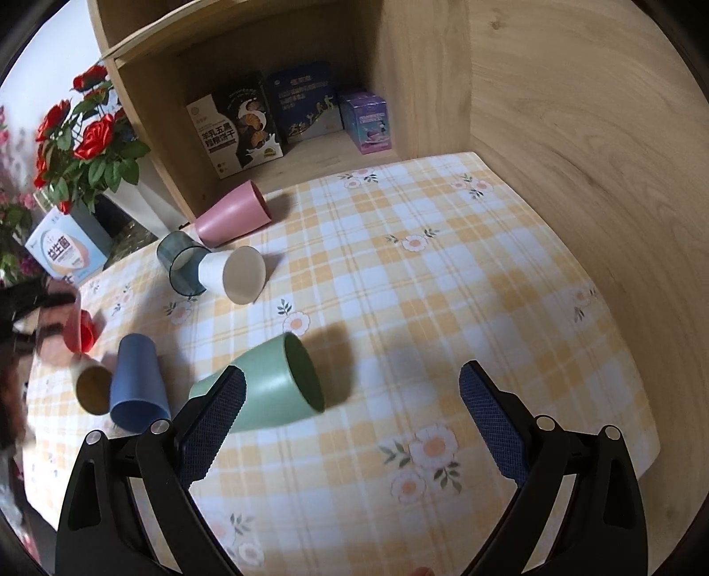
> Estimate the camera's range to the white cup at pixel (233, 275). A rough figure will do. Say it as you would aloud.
Twenty-eight centimetres
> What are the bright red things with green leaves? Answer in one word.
Flowers
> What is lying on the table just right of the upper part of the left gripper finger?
It is a green cup lying on its side.
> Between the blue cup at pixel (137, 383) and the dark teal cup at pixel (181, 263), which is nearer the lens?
The blue cup
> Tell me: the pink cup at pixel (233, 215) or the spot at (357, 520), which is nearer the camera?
The spot at (357, 520)
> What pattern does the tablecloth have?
It has a yellow and white checked pattern with printed flowers.
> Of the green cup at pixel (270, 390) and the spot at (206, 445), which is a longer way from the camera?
The green cup at pixel (270, 390)
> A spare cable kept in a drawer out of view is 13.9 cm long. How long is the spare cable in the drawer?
13.9 cm
